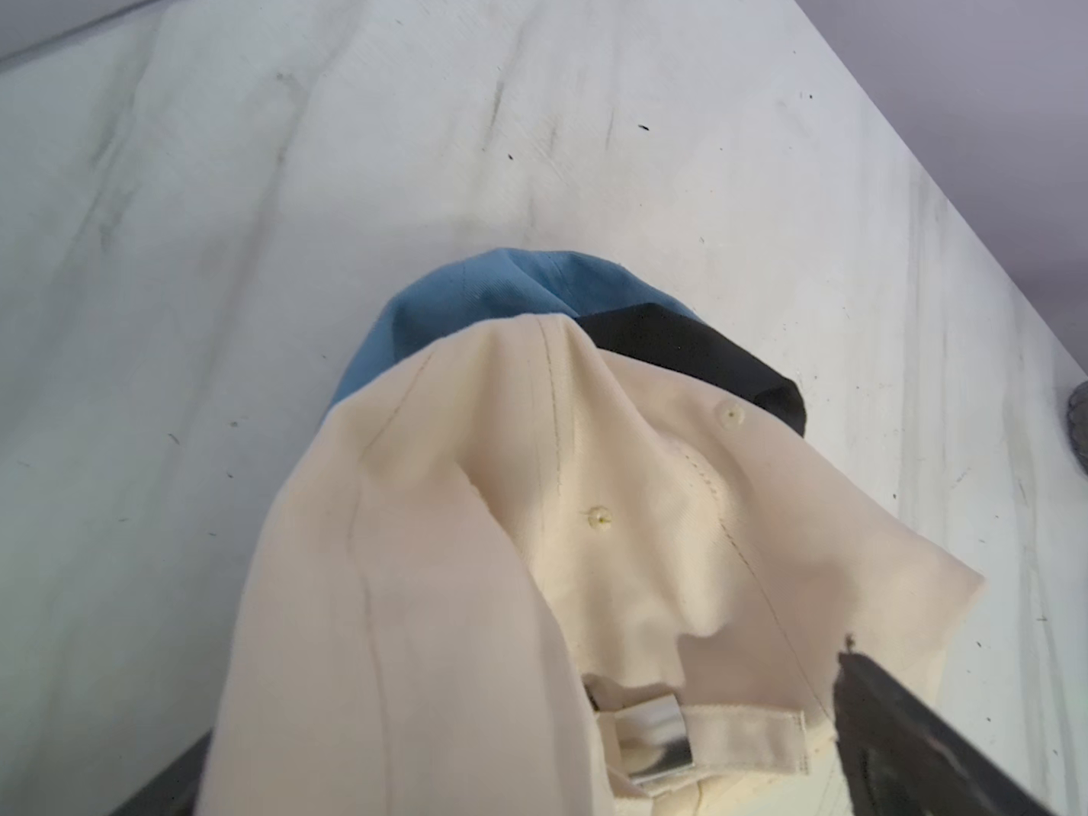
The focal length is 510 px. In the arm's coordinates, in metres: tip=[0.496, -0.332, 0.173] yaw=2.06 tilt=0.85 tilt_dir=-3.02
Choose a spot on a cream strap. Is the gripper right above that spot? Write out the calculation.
Cream strap: at (747, 738)
Spot straight below the gripper: (462, 621)
Offset right in the picture ≈ 0.071 m
Offset up in the picture ≈ -0.026 m
Picture right, in the arm's axes = (cos(yaw), sin(yaw)) = (cos(2.06), sin(2.06)) = (-0.470, 0.883)
Picture up, in the arm's axes = (-sin(yaw), cos(yaw)) = (-0.883, -0.470)
Move = offset right * picture right + offset up * picture up = 0.071 * (-0.470, 0.883) + (-0.026) * (-0.883, -0.470) = (-0.010, 0.075) m
Goal = tip + move = (0.496, -0.332) + (-0.010, 0.075) = (0.486, -0.257) m
Distance to move = sqrt((-0.010)^2 + 0.075^2) = 0.076 m
Lined up (within 0.02 m)? 0.076 >= 0.02, so no
